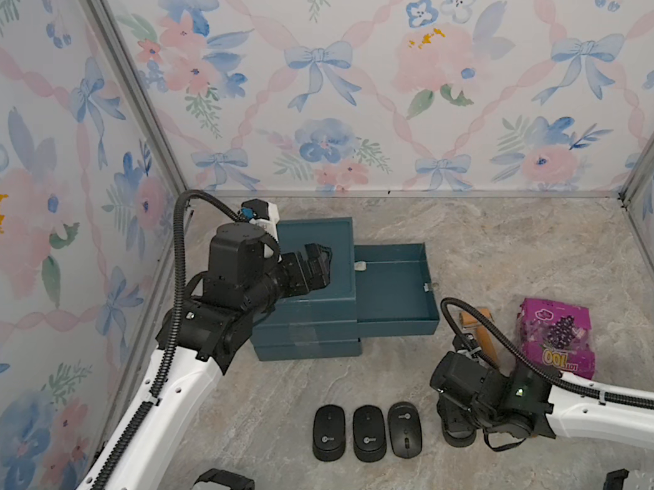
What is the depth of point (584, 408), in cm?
52.5
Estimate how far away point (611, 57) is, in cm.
98.2
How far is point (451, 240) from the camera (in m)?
1.146
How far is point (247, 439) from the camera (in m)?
0.845
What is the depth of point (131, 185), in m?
1.039
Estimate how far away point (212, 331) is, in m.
0.499
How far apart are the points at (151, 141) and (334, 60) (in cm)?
47.5
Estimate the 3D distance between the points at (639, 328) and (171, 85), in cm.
114.0
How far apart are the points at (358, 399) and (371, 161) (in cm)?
59.8
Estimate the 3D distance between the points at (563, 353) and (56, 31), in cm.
107.3
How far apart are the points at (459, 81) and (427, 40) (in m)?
0.121
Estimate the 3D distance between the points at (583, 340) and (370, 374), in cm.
42.6
